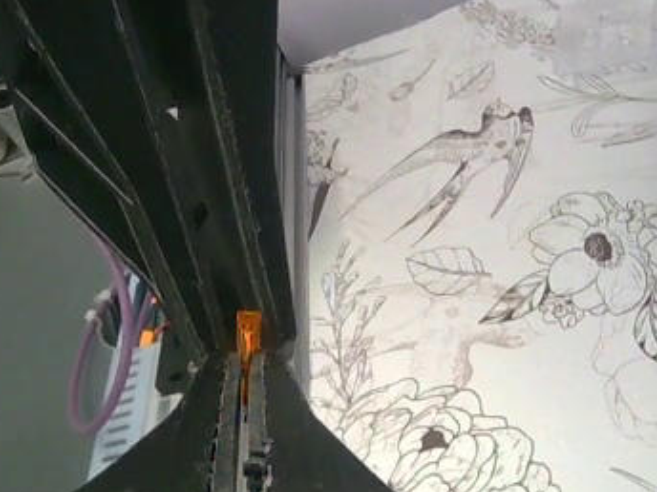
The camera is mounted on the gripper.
<question>Work out how far pixel (142, 370) is from the camera's viewpoint. Use cm.</question>
<answer>53.0cm</answer>
<question>i need the depth for pixel (560, 16)
Use cm.</question>
<answer>63.4cm</answer>
<question>Distance of pixel (560, 16) relative to pixel (602, 363)? Use cm.</question>
<answer>33.6cm</answer>
<question>In terms of distance to the camera, which is greater: pixel (556, 205) or pixel (602, 363)?</question>
<answer>Pixel (556, 205)</answer>
